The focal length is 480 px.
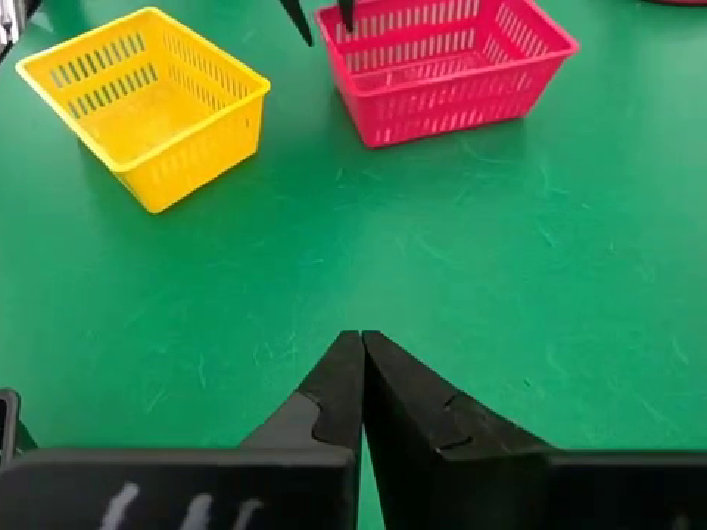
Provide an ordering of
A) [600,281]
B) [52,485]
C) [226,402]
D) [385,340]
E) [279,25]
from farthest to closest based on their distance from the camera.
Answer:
1. [279,25]
2. [600,281]
3. [226,402]
4. [385,340]
5. [52,485]

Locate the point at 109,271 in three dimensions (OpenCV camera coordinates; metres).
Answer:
(-0.150, 0.004, 0.283)

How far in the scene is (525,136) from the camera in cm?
34.8

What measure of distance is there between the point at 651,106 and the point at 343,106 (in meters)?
0.22

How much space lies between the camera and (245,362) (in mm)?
250

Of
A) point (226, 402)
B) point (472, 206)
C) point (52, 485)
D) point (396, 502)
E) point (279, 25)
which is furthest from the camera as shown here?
point (279, 25)

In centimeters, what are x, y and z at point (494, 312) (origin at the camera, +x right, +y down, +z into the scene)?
(7.6, 2.6, 26.8)

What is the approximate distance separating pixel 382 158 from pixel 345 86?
5.4cm

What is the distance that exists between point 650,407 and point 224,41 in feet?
1.38

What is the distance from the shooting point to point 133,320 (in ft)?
0.86

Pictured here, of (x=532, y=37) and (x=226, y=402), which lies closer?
(x=226, y=402)

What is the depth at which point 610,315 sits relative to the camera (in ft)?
0.88

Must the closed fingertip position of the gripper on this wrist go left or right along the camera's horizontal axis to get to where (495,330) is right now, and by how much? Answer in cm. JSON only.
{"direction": "right", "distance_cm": 7.4}

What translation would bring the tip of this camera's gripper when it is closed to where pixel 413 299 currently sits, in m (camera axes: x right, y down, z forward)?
(0.032, 0.000, 0.162)

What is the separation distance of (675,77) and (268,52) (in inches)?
12.70

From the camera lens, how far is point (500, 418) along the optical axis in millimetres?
67

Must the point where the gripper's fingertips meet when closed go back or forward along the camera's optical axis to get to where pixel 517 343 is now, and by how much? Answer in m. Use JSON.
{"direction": "forward", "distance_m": 0.147}

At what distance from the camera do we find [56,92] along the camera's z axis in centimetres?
33.2

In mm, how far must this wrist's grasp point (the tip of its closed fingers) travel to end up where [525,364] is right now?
168

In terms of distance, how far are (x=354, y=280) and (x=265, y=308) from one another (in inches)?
2.10

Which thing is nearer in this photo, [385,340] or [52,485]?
[52,485]

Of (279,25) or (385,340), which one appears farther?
(279,25)

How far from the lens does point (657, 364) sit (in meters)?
0.25

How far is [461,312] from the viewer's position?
0.878 ft

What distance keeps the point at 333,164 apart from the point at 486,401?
7.25 inches

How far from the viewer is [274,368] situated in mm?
248

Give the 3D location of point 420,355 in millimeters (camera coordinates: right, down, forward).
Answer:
(34, 47, 253)
